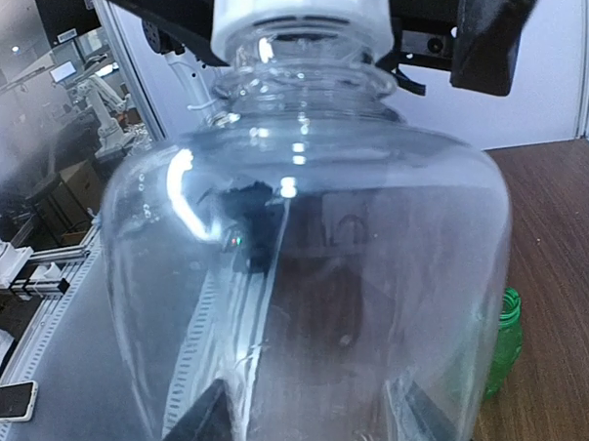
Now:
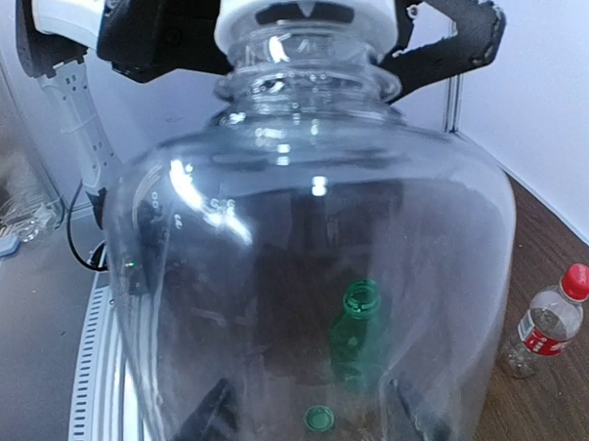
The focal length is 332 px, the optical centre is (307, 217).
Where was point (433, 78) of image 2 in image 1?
moved
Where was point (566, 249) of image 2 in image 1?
out of view
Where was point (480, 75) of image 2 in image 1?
out of view
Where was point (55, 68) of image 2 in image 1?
[183, 46]
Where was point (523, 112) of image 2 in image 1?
out of view
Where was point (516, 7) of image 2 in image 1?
out of view
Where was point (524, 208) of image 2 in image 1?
out of view
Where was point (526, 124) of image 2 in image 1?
out of view
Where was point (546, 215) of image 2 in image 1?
out of view
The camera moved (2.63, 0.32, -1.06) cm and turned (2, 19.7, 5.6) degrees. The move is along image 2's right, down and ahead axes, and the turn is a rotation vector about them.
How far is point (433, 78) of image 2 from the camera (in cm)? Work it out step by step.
Match in image 1: it moved, so can't triangulate
Depth ~ 8.6 cm
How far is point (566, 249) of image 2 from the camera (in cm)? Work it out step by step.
Match in image 1: out of view, so can't triangulate
Depth ~ 43.3 cm
